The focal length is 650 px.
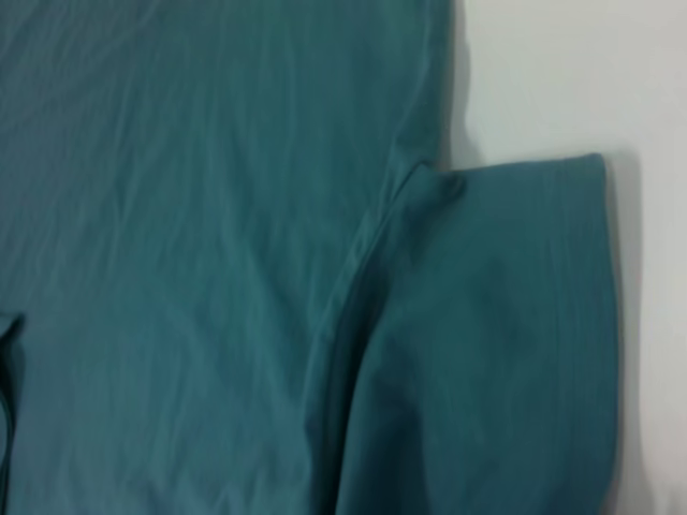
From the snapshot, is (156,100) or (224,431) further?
(156,100)

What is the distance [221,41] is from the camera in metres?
0.40

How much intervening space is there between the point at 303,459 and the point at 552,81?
0.18 m

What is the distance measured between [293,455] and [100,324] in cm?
18.3

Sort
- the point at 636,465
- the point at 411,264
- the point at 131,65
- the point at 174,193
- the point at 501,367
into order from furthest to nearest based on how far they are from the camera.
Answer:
1. the point at 131,65
2. the point at 174,193
3. the point at 411,264
4. the point at 501,367
5. the point at 636,465

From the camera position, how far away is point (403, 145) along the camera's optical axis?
277mm

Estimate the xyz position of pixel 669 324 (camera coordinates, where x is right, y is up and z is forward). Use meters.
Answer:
(0.099, -0.020, 0.204)

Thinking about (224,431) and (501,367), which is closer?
(501,367)

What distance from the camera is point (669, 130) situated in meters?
0.22

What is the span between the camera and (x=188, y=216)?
0.37m

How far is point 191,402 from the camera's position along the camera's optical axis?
32.7 cm

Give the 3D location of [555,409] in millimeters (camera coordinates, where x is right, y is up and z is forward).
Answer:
(67, -49, 214)

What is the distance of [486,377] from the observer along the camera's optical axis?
9.15 inches

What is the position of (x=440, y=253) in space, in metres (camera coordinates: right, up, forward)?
(0.036, 0.002, 0.258)

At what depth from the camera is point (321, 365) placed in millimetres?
277

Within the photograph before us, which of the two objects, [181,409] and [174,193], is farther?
[174,193]

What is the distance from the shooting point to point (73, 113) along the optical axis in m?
0.50

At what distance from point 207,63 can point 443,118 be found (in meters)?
0.19

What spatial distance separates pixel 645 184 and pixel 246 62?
0.794 ft

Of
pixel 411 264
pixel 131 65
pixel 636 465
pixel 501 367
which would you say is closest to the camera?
pixel 636 465

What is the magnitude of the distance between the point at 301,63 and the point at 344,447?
20.1cm

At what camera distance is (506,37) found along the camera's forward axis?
26.9 centimetres

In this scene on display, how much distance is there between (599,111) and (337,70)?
0.455 feet
